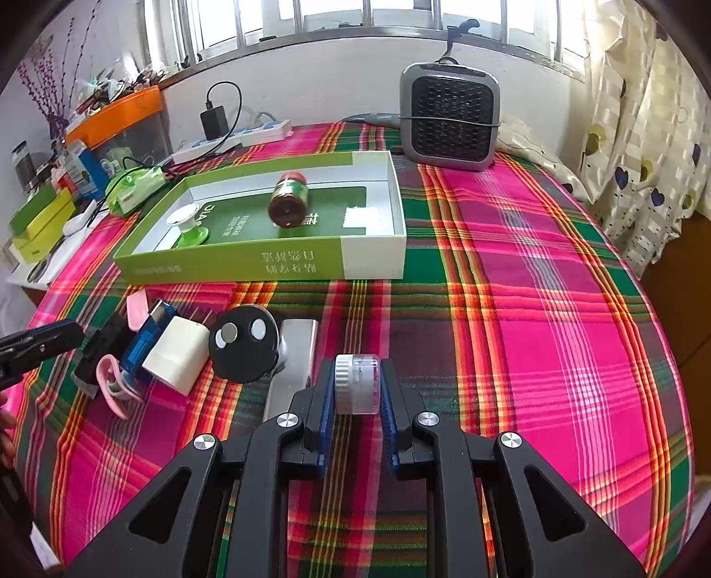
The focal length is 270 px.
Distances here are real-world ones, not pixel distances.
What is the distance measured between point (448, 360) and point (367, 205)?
6.23 inches

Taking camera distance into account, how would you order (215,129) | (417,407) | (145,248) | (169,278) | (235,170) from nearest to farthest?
(417,407) → (169,278) → (145,248) → (235,170) → (215,129)

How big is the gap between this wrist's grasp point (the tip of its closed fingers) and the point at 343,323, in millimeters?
36

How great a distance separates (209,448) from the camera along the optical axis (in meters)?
0.06

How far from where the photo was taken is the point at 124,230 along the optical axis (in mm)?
274

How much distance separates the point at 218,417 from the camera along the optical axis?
0.12 m

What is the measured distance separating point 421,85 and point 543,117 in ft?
1.36

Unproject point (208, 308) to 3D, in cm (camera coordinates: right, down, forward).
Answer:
(-10.0, 0.7, 17.0)

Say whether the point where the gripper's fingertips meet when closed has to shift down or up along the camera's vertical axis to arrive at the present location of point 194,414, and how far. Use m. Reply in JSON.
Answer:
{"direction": "down", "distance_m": 0.027}

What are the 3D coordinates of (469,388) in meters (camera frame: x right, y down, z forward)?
(0.058, 0.046, 0.124)

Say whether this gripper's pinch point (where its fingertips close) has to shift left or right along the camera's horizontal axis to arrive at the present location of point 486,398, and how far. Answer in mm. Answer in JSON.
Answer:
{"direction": "right", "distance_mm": 66}

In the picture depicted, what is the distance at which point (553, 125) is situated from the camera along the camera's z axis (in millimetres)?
394

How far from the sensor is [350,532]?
8.4 centimetres

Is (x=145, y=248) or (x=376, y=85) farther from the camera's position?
(x=376, y=85)

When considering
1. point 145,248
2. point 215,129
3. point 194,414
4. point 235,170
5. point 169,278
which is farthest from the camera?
point 215,129

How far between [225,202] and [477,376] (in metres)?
0.29

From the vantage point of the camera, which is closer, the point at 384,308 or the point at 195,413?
the point at 195,413

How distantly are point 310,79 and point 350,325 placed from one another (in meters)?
0.55

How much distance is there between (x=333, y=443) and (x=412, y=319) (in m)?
0.08

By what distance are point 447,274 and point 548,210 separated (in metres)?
0.18

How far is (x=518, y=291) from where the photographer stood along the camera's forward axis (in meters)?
0.16

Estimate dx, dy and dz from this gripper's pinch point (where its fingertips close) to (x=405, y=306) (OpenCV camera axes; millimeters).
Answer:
(30, -32, 32)

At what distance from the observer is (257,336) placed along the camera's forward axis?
130mm

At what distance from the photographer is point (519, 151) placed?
1.111 feet

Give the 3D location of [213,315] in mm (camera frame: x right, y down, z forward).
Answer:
(-93, 11, 165)

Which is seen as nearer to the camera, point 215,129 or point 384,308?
point 384,308

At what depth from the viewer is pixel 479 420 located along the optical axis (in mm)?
113
